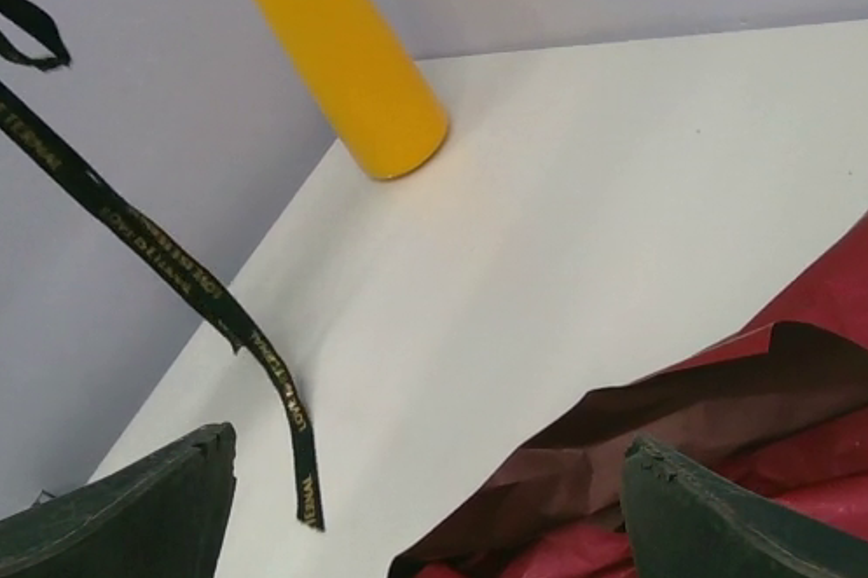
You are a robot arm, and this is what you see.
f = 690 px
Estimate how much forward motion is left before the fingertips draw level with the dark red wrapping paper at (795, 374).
Roughly 4.7 inches ahead of the tips.

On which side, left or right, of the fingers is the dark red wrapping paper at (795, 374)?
I'm going with right.

